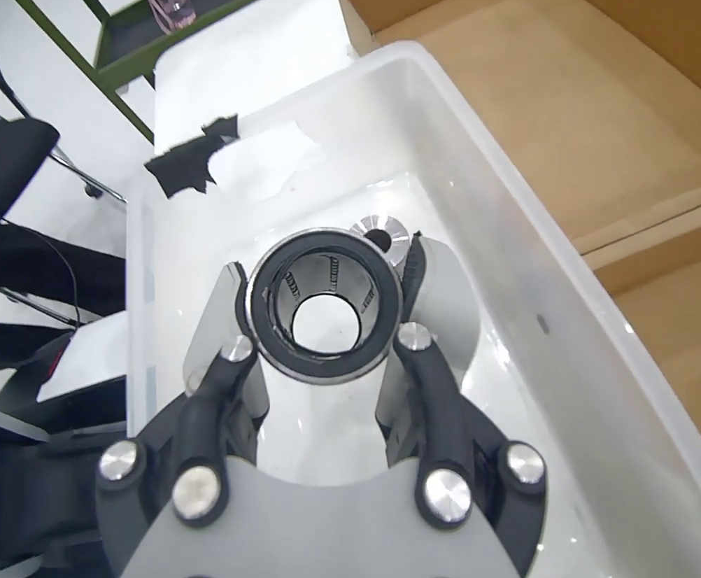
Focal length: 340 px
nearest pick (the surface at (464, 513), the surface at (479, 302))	the surface at (464, 513)
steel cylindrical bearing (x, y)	(324, 315)
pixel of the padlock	no padlock visible
